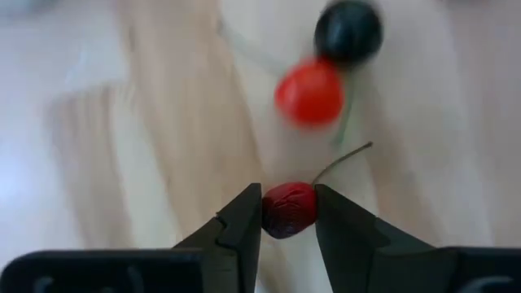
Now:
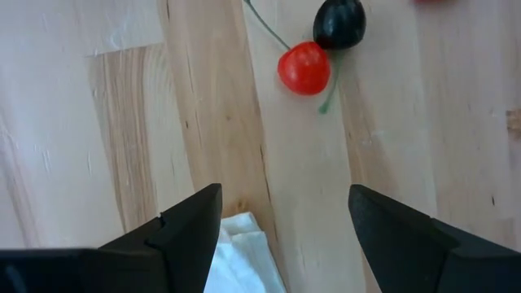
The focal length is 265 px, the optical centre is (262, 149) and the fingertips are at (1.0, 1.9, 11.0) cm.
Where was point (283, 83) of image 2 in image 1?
[284, 113]
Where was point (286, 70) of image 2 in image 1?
[287, 99]
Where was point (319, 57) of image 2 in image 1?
[326, 81]
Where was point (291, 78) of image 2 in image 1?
[292, 107]
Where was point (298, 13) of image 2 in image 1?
[293, 24]
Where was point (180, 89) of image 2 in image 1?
[155, 132]
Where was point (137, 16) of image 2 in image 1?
[96, 50]
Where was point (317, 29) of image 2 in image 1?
[319, 42]
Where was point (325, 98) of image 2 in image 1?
[338, 125]
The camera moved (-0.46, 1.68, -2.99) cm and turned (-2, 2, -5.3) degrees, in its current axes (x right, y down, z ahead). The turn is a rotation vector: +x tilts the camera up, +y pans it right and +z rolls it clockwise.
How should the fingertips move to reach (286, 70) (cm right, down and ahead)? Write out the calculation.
Same point in image 1: (287, 99)
Lens distortion: small
Without the rotation = (287, 99) rotated by (2, -2, 5.3) degrees = (283, 92)
Parallax in y = 92 − 70 = 22 px
Pixels from centre = 92 − 149 = -57 px
Depth = (focal length × move down − pixels from centre × move ahead) / parallax = (265 × 1.68 − (-57) × (-2.99)) / 22 = (445.2 − 170.43) / 22 = 274.77 / 22 = 12.5 cm
Right of the camera = (x − centre x) × depth / focal length = (286 − 262) × 12.5 / 265 = 1.1 cm
Down from the camera = (y − centre y) × depth / focal length = (70 − 149) × 12.5 / 265 = -3.7 cm
Offset = (right, down, depth) − fingertips = (1.1, -3.7, 12.5) − (1.0, 1.9, 11.0) = (0.1, -5.6, 1.5) cm
If I closed now, would that point be between the fingertips? no
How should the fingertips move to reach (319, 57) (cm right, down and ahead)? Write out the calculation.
Same point in image 1: (326, 81)
Lens distortion: small
Without the rotation = (326, 81) rotated by (2, -2, 5.3) degrees = (323, 77)
Parallax in y = 77 − 57 = 20 px
Pixels from centre = 77 − 149 = -72 px
Depth = (focal length × move down − pixels from centre × move ahead) / parallax = (265 × 1.68 − (-72) × (-2.99)) / 20 = (445.2 − 215.28) / 20 = 229.92 / 20 = 11.5 cm
Right of the camera = (x − centre x) × depth / focal length = (319 − 262) × 11.5 / 265 = 2.5 cm
Down from the camera = (y − centre y) × depth / focal length = (57 − 149) × 11.5 / 265 = -4.0 cm
Offset = (right, down, depth) − fingertips = (2.5, -4.0, 11.5) − (1.0, 1.9, 11.0) = (1.5, -5.9, 0.5) cm
If I closed now, would that point be between the fingertips? no
